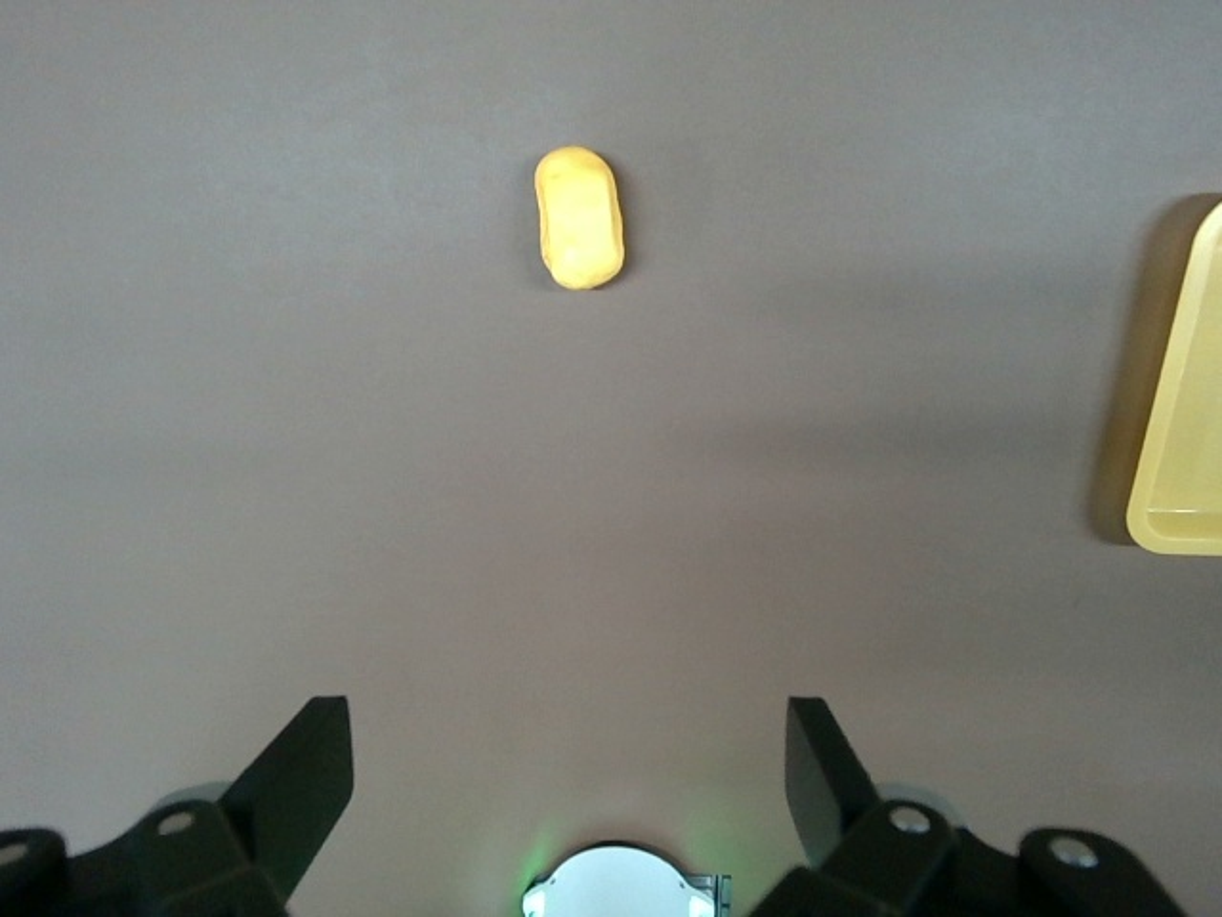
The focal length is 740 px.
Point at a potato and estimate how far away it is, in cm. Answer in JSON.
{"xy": [577, 218], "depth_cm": 47.1}
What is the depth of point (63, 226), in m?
0.549
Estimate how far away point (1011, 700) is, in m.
0.623
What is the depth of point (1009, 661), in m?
0.612
